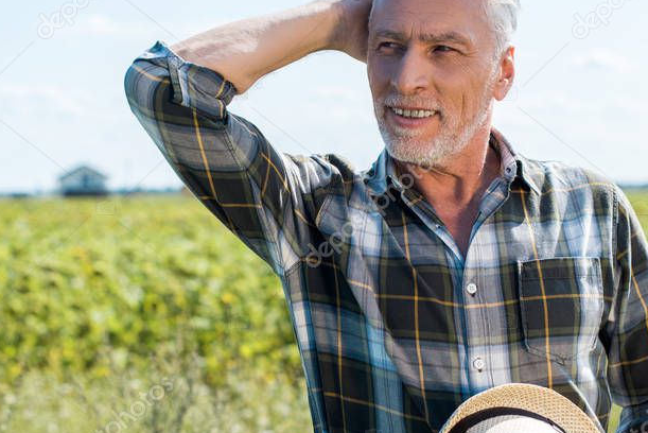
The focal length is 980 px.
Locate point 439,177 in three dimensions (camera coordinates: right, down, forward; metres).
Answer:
(0.25, -0.08, 2.08)

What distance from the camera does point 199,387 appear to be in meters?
3.95

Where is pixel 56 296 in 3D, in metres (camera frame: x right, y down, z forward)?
(-2.13, 0.64, 7.76)

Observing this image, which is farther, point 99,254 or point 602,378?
point 99,254

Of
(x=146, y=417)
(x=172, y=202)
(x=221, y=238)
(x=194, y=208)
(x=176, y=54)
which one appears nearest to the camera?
(x=176, y=54)

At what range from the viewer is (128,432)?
3593 mm

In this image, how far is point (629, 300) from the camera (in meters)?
2.09

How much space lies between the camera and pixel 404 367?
1.90 m

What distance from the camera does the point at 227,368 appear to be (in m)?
7.13

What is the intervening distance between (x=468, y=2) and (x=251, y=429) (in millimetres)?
3899

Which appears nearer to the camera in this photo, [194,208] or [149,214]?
[149,214]

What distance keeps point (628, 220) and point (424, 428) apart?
25.7 inches

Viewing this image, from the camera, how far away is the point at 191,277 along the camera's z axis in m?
8.62

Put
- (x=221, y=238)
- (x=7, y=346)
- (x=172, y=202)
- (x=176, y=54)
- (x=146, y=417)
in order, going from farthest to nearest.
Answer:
1. (x=172, y=202)
2. (x=221, y=238)
3. (x=7, y=346)
4. (x=146, y=417)
5. (x=176, y=54)

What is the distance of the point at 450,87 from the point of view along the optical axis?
1.98m

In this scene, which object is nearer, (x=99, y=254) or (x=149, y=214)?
(x=99, y=254)

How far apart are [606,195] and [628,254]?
0.44 feet

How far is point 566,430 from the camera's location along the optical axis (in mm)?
1884

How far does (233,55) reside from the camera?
196 centimetres

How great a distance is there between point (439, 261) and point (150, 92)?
66 cm

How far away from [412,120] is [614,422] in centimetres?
346

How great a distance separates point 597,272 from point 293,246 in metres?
0.64

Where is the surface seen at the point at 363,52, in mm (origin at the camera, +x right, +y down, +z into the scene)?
(83, -347, 2095)
